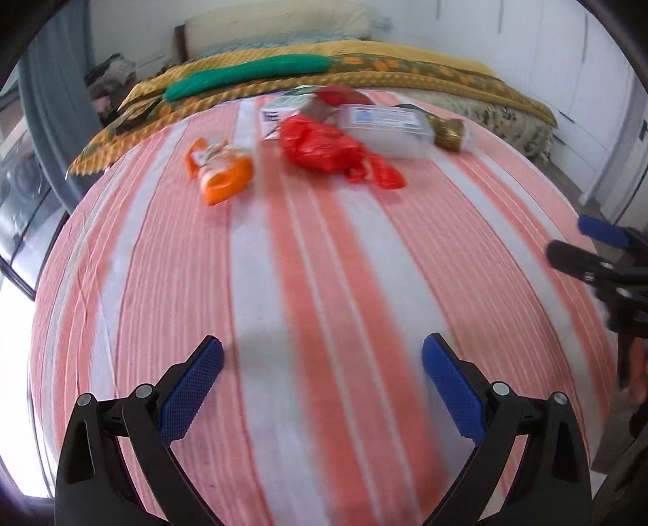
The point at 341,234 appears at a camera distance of 16 cm.
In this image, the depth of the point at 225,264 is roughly 14 cm.
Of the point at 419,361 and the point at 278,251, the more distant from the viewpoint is the point at 278,251.
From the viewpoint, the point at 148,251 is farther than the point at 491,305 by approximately 3 cm.
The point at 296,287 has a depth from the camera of 13 cm.
